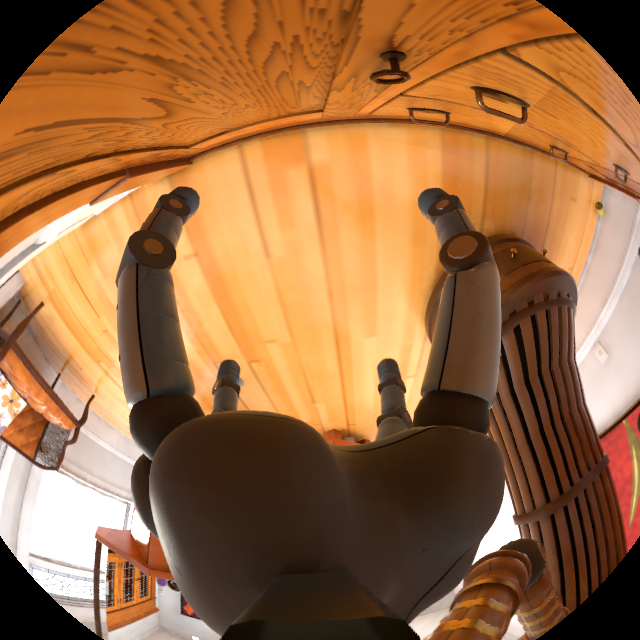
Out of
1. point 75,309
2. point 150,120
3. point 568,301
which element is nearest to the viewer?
point 150,120

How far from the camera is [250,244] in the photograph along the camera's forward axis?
626 millimetres

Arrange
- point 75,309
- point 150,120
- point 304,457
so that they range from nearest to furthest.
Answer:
point 304,457, point 150,120, point 75,309

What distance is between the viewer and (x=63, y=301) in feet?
2.19

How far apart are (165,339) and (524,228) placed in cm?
101.2

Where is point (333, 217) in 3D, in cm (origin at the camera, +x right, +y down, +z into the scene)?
(3.7, -27.8, 58.8)

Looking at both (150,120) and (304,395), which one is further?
(304,395)

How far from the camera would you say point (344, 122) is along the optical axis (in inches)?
16.12

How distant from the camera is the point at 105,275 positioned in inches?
24.72

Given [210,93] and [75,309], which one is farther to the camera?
[75,309]

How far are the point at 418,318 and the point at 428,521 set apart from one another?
0.88 metres

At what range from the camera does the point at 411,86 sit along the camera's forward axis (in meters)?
0.16

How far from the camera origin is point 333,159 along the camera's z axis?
486 mm

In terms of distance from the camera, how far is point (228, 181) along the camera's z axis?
503 millimetres

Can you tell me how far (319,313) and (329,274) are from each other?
6.07 inches

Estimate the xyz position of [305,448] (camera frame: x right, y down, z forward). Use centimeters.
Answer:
(-0.2, 1.9, 3.1)

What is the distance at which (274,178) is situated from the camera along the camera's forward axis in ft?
1.68

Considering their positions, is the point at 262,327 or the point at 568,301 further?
the point at 262,327

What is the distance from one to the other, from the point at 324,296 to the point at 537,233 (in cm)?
89.3

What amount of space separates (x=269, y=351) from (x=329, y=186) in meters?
0.65

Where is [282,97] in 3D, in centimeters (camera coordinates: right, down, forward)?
(-4.9, -29.2, 20.3)

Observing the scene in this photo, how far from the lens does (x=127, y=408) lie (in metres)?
1.33

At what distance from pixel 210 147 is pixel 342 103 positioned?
349 millimetres
